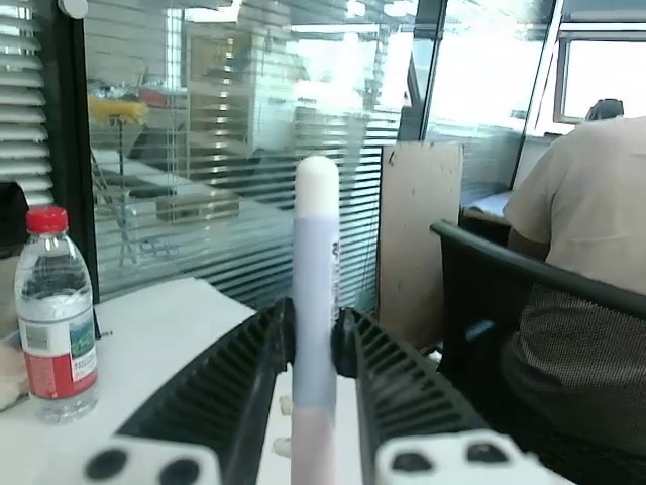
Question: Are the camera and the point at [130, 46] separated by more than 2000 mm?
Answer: No.

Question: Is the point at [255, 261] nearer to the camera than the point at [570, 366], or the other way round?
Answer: point at [570, 366]

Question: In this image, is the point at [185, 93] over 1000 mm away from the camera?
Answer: No.

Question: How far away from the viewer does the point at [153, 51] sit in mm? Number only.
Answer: 718

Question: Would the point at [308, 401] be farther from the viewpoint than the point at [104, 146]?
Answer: No.

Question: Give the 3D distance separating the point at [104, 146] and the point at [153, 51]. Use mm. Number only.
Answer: 169

